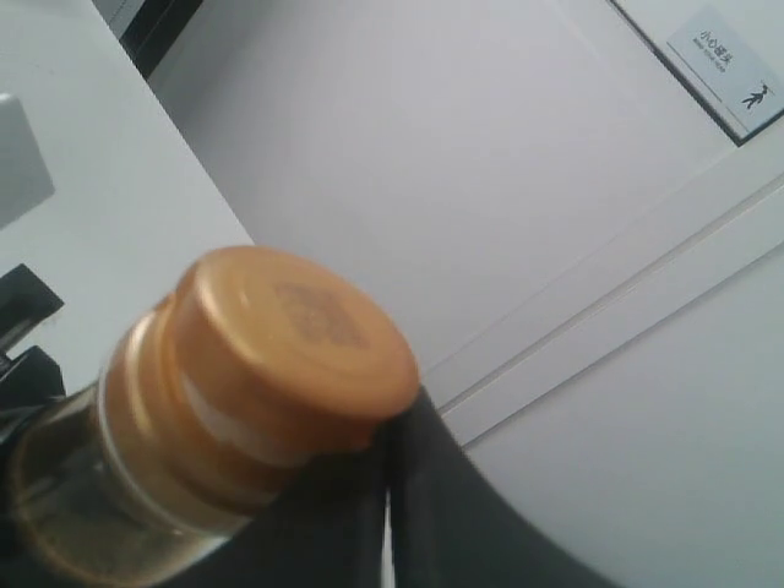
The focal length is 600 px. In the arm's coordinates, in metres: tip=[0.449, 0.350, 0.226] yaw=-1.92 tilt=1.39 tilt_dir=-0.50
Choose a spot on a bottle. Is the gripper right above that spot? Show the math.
Bottle: at (265, 366)
Where the gripper would land: below the image
Gap right in the image ≈ -0.035 m
Gap up in the image ≈ -0.018 m (measured in the arm's xy plane; from this camera angle, the point appears above the landing spot)
Image right, in the arm's axes = (cos(yaw), sin(yaw)) = (cos(-1.92), sin(-1.92)) = (-0.342, -0.940)
Image up, in the arm's axes = (-sin(yaw), cos(yaw)) = (0.940, -0.342)
Move = gap right · image right + gap up · image up = -0.035 · (-0.342, -0.940) + (-0.018) · (0.940, -0.342) = (-0.005, 0.039) m
Goal = tip + move = (0.449, 0.350) + (-0.005, 0.039) = (0.444, 0.389) m
Length of the move = √((-0.005)² + 0.039²) = 0.039 m
Lined up (within 0.02 m)? 0.039 ≥ 0.02, so no
